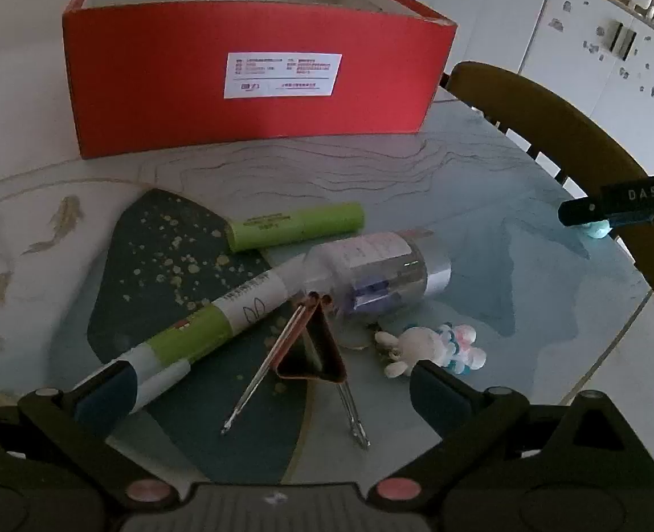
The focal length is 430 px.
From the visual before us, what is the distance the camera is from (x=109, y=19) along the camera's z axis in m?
0.186

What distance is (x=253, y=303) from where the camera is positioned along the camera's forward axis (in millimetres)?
189

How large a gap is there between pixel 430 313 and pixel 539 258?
4.69 inches

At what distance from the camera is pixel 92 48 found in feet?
0.642

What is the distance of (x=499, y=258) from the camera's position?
0.905 feet

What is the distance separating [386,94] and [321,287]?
195 millimetres

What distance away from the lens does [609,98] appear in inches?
55.59

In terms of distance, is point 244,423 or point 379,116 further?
point 379,116

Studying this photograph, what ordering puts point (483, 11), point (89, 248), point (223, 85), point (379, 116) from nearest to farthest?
1. point (89, 248)
2. point (223, 85)
3. point (379, 116)
4. point (483, 11)

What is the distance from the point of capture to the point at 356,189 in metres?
0.290

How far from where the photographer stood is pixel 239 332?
185 mm

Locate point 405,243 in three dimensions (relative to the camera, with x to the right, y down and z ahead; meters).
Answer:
(0.038, -0.010, 0.200)

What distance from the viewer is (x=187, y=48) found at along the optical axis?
22.3cm

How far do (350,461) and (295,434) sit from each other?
2.6 centimetres

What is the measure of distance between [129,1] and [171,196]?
262mm

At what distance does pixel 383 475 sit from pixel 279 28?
0.252 meters

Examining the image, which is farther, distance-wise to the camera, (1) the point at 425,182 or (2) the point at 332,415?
(1) the point at 425,182

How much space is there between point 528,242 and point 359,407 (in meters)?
0.195

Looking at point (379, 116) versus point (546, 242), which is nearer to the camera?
point (546, 242)

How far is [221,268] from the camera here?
0.219 m

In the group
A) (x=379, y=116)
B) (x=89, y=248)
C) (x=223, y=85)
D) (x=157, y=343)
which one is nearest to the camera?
(x=157, y=343)

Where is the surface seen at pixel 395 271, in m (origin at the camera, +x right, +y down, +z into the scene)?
(0.031, 0.002, 0.191)

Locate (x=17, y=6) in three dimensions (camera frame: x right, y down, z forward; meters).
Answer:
(-0.758, -0.669, 0.714)
